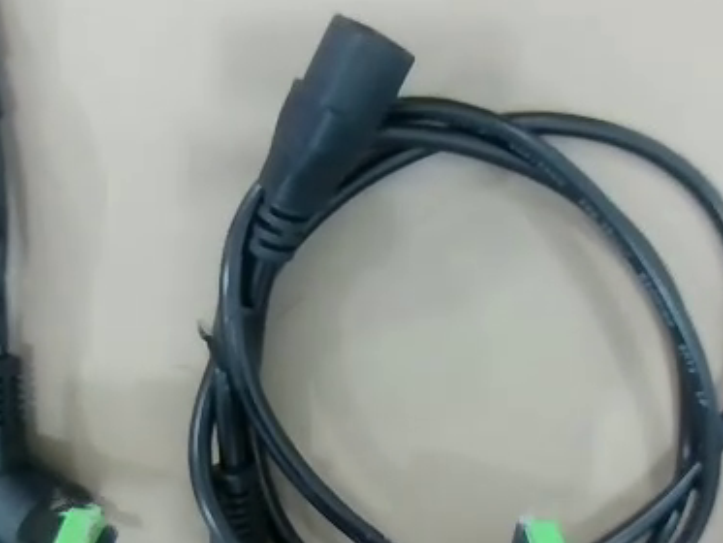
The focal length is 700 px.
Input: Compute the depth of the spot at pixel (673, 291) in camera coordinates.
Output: 17.9 cm.
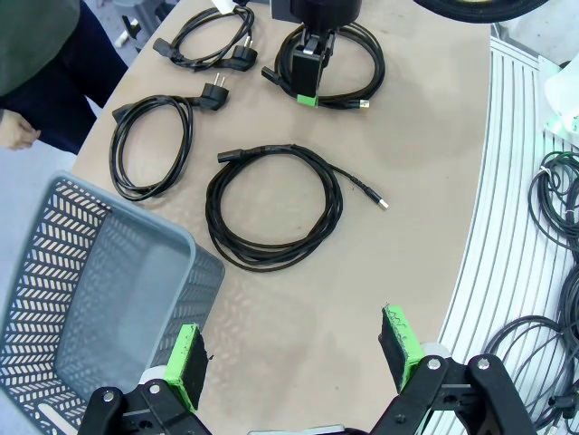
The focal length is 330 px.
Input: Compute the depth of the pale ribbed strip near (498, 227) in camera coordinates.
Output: 51.8 cm.
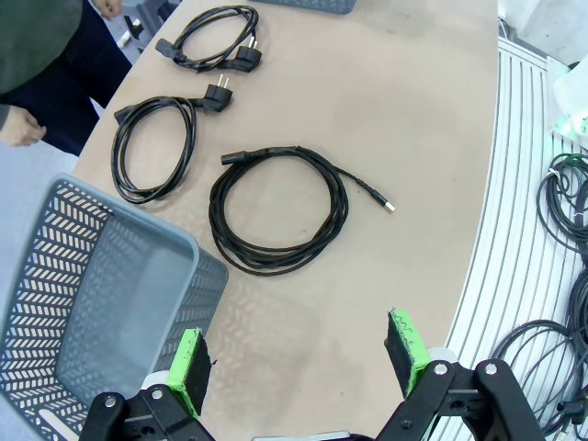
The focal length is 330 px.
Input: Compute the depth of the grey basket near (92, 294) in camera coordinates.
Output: 40.2 cm.
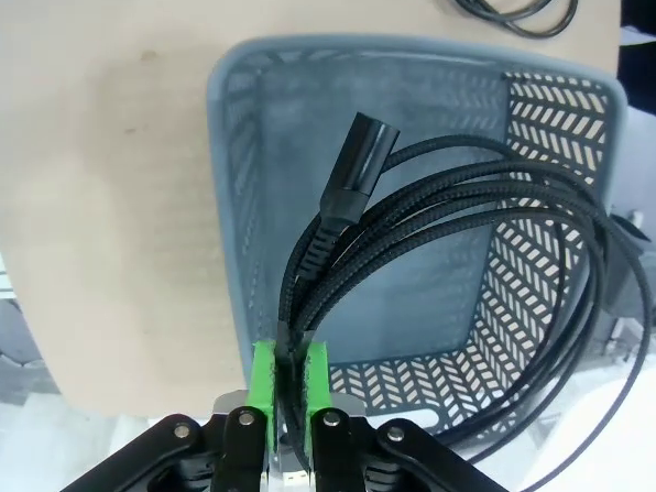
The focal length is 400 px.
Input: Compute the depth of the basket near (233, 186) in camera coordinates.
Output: 18.4 cm.
